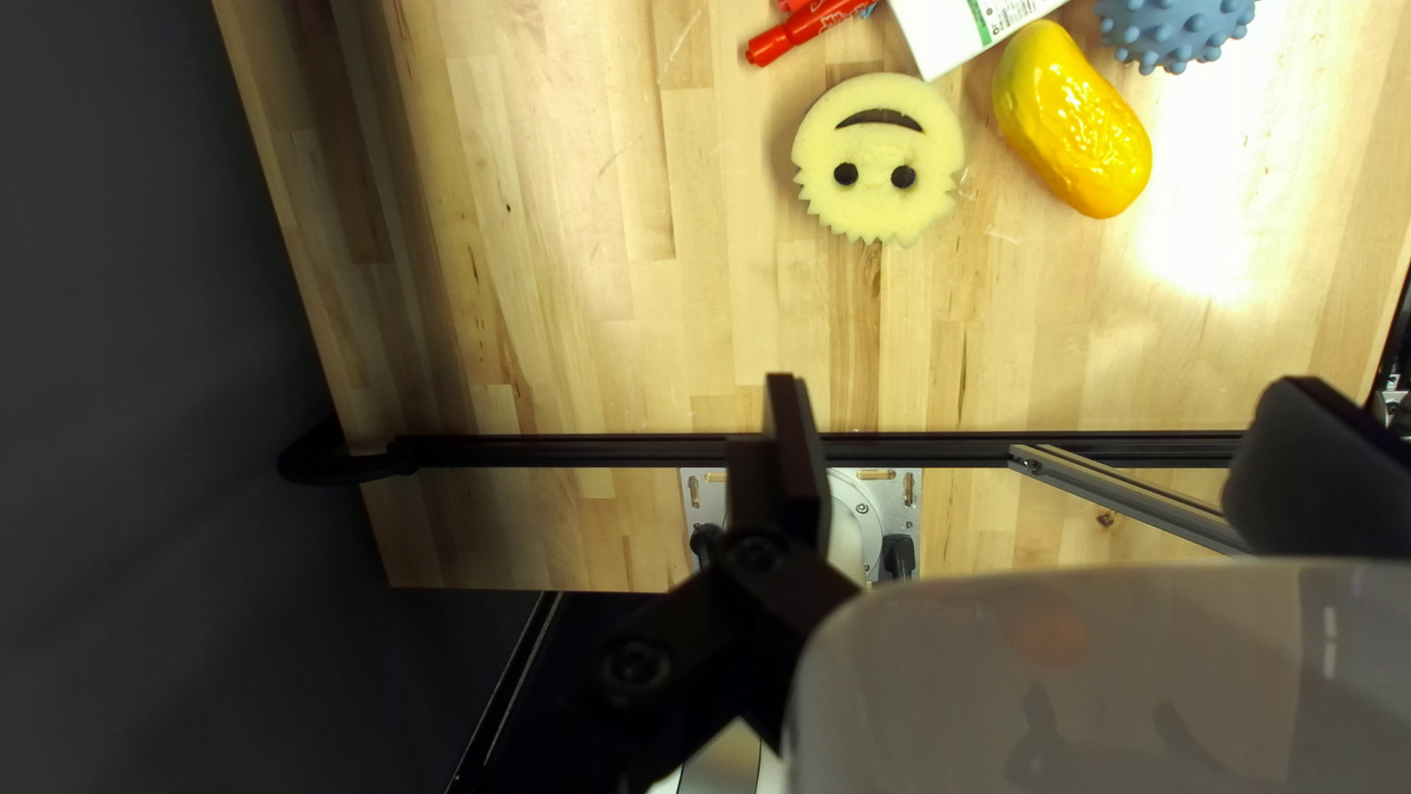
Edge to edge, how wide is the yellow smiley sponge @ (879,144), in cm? approx. 10.0 centimeters
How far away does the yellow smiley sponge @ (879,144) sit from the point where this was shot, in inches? approx. 18.5 inches
